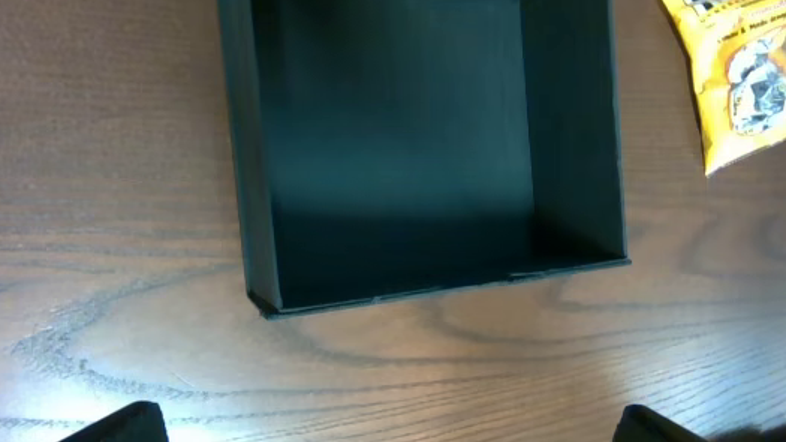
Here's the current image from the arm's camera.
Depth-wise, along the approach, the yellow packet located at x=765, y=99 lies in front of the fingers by 32 centimetres.
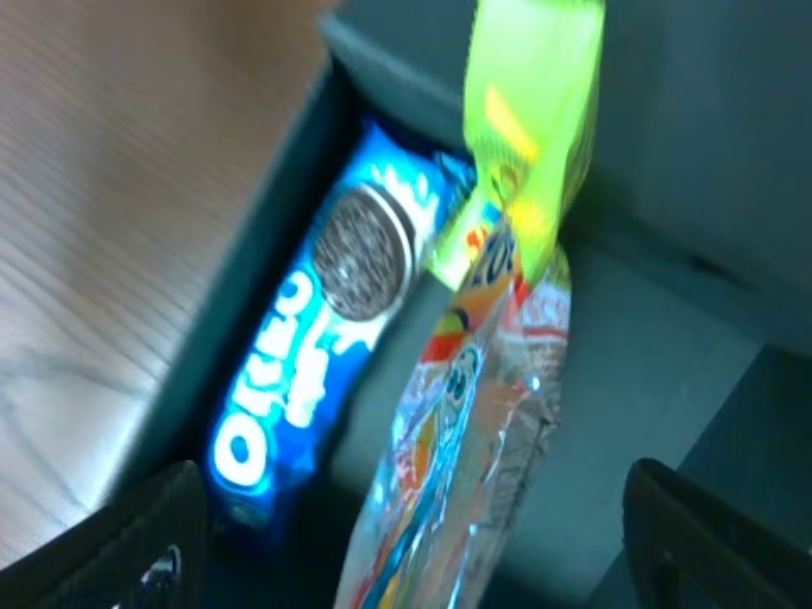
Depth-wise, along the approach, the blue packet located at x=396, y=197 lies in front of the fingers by 11 centimetres.
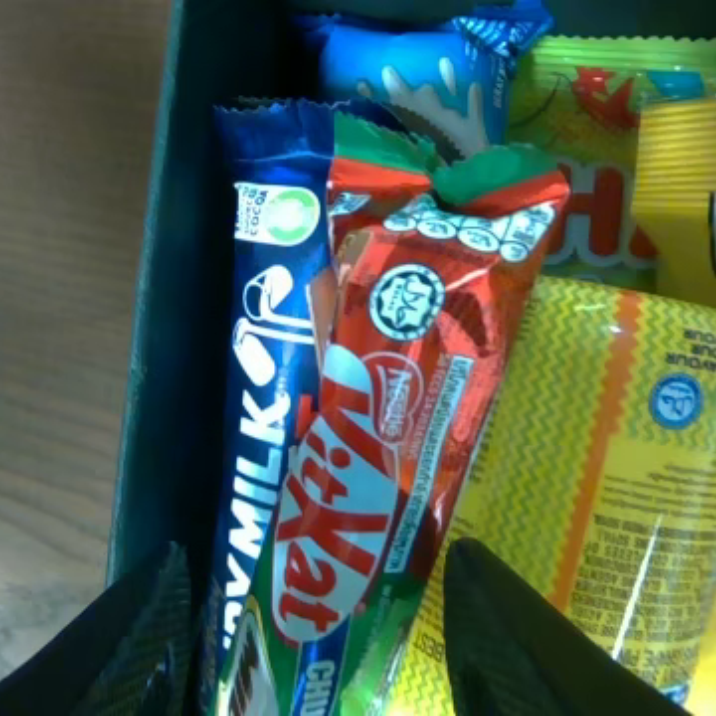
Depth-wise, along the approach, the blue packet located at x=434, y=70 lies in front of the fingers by 6 centimetres.
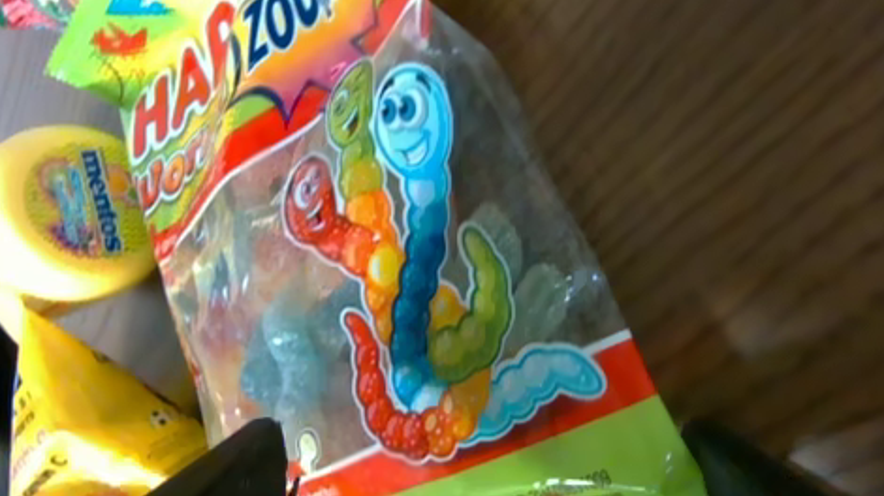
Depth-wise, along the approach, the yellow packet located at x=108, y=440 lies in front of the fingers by 6 centimetres.
